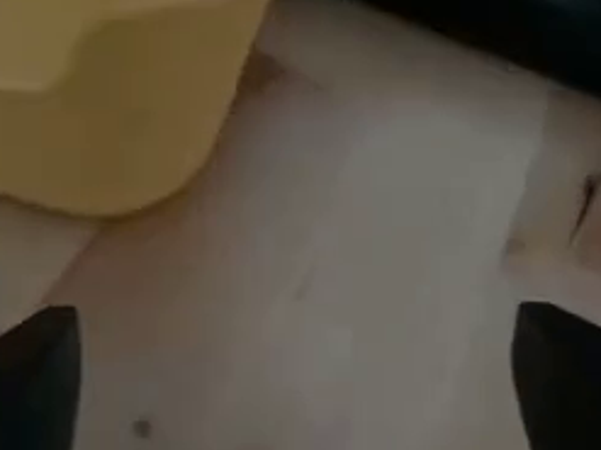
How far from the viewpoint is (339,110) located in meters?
0.238

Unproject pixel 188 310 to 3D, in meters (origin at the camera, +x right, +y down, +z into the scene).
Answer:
(-0.027, 0.020, 0.185)

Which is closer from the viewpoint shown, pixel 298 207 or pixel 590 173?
pixel 298 207

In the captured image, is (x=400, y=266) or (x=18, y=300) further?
(x=400, y=266)

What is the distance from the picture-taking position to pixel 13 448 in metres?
0.078

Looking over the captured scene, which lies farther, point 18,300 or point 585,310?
point 585,310

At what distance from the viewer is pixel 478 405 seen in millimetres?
186

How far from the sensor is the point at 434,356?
192mm

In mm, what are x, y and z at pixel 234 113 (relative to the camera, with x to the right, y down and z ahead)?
(-20, -32, 228)

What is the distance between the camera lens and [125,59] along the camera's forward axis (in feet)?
0.459

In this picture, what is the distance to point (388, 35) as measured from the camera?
266 millimetres

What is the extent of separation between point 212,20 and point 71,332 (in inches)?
2.59

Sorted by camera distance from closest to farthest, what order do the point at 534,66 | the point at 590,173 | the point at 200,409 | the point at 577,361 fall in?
the point at 577,361
the point at 200,409
the point at 590,173
the point at 534,66

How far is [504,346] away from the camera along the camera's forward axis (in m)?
0.198

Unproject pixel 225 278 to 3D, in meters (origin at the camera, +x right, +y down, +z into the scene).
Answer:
(-0.019, 0.013, 0.192)

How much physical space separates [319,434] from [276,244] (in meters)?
0.051

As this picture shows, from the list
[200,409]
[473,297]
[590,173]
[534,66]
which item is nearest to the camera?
[200,409]

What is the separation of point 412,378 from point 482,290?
0.034 meters

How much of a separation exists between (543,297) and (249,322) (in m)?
0.077

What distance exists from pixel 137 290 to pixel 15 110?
53 mm

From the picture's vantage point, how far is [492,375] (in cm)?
19.2

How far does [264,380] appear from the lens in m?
0.177
